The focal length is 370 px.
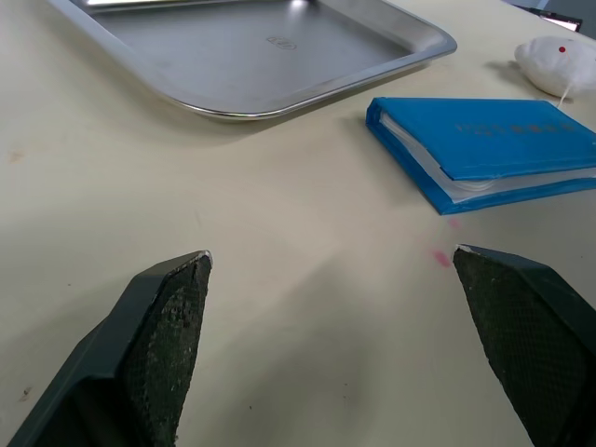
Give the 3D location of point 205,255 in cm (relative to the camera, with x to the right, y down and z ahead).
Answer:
(-2.4, 0.8, 9.6)

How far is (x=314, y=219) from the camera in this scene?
0.167 metres

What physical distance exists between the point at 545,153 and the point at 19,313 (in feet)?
0.881

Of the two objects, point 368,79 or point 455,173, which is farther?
point 368,79

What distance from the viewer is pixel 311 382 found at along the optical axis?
115 millimetres

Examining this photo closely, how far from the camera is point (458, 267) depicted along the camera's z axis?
10.0cm

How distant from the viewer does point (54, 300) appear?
0.118 meters

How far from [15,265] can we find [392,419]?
0.134 meters

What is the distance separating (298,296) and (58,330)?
7.8 cm

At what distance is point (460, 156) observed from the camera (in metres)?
0.195

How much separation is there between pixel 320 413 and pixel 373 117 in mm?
180

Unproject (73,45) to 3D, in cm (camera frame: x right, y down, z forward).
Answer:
(-13.6, -10.7, 21.9)

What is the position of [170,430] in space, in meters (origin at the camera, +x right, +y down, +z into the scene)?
(-0.025, 0.040, 0.070)

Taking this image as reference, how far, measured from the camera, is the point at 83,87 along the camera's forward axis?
19.1 cm

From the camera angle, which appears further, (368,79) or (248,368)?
(368,79)

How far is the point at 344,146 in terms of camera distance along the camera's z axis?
21.8 cm

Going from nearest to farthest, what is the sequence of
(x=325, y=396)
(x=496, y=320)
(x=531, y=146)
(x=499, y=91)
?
(x=496, y=320), (x=325, y=396), (x=531, y=146), (x=499, y=91)

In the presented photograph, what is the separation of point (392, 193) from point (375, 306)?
79 millimetres

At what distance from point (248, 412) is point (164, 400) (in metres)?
0.044

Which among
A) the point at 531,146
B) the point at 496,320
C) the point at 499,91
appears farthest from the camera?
the point at 499,91

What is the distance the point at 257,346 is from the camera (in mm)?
119

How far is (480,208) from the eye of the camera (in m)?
0.206

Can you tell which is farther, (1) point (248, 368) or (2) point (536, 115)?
(2) point (536, 115)
